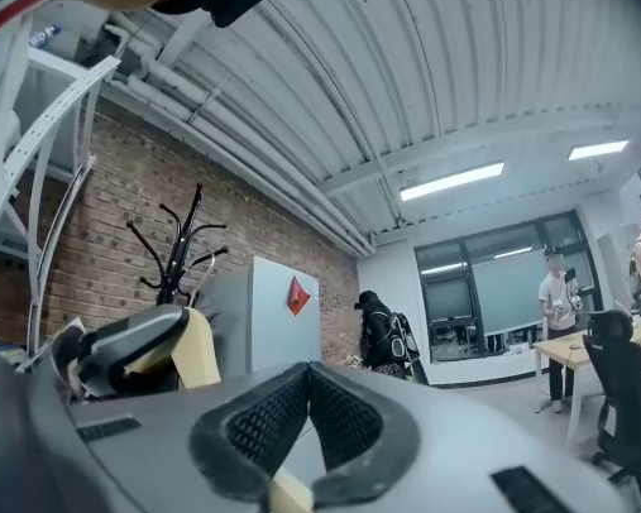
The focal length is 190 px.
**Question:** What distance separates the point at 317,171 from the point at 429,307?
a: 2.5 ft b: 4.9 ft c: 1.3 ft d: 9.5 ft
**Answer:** d: 9.5 ft

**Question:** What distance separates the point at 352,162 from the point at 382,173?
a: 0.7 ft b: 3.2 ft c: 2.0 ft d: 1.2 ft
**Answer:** d: 1.2 ft

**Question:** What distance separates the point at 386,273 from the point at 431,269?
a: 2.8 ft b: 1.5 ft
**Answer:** a: 2.8 ft

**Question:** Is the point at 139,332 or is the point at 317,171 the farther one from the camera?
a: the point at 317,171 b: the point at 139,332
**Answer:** a: the point at 317,171

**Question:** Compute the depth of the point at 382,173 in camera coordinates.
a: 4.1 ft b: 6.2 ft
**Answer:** b: 6.2 ft

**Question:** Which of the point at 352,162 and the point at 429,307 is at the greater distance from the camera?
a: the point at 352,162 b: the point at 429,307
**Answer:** b: the point at 429,307

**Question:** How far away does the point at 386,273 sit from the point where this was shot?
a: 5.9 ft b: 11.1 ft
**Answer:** b: 11.1 ft

